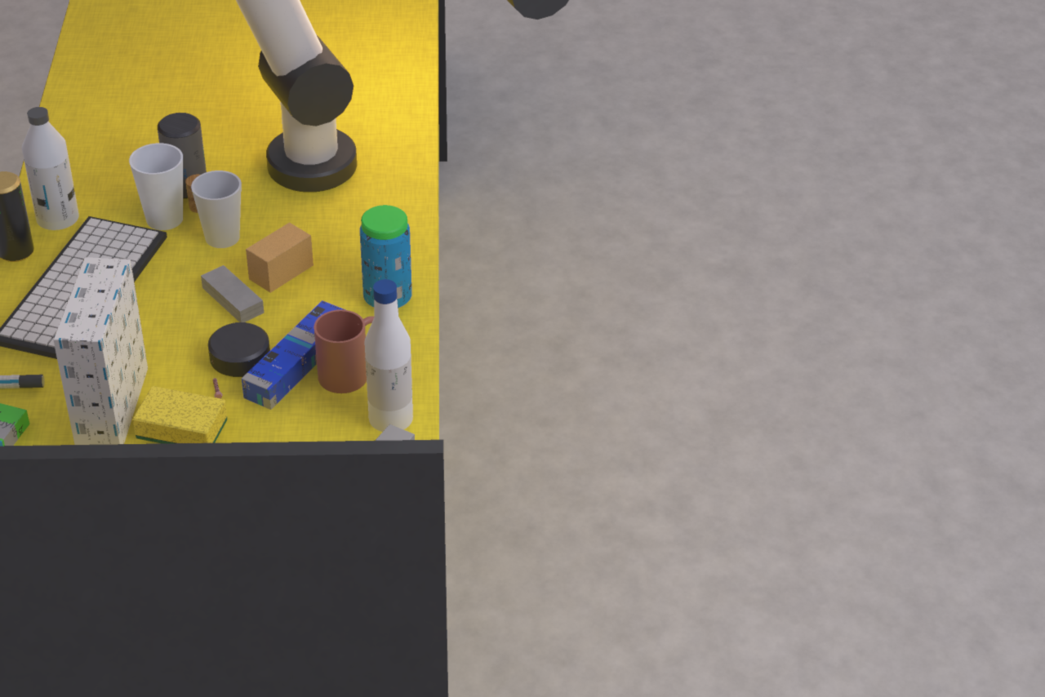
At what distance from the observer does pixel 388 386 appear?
243.1cm

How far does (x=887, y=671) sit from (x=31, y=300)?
159.8 cm

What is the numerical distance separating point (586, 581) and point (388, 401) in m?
1.038

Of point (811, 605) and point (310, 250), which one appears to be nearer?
point (310, 250)

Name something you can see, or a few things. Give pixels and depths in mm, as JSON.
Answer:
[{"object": "box", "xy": [101, 352], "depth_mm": 2333}, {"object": "sponge", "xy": [179, 417], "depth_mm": 2449}]

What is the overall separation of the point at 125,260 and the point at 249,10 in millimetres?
462

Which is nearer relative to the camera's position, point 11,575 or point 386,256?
point 11,575

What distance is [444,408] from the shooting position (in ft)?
12.203

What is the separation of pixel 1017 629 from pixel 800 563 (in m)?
0.404

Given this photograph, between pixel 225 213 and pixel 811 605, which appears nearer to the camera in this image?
pixel 225 213

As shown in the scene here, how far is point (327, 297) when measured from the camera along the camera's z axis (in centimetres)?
269.9

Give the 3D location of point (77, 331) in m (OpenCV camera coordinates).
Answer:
(-0.565, -0.021, 2.335)

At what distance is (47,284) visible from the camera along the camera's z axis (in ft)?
8.809

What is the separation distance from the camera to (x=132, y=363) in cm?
248.8

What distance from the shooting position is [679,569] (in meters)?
3.404

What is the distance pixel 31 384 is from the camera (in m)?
2.532

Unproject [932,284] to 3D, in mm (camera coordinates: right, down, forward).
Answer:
(900, -141, 4039)

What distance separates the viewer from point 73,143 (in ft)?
9.780
